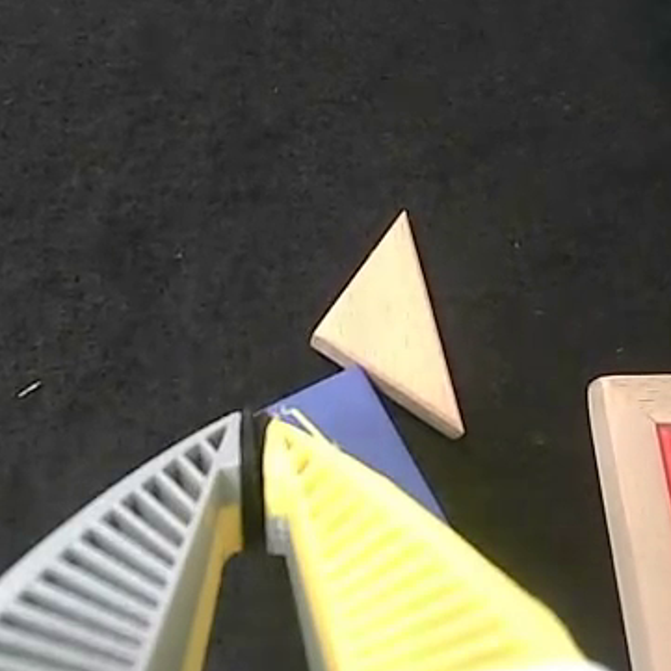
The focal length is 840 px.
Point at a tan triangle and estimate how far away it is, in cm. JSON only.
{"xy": [380, 329], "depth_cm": 16.9}
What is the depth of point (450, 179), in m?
0.192
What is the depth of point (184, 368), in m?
0.170
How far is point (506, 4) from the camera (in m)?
0.214
